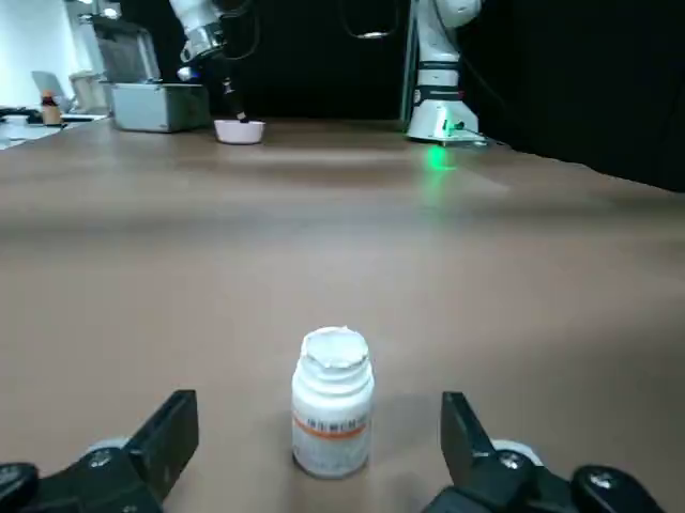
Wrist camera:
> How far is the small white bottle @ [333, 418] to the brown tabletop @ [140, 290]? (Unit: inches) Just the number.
8.6
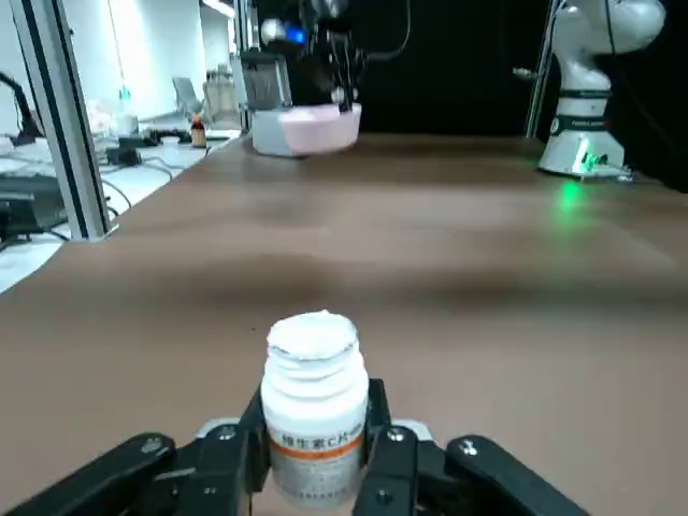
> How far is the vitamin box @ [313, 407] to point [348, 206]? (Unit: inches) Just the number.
26.9
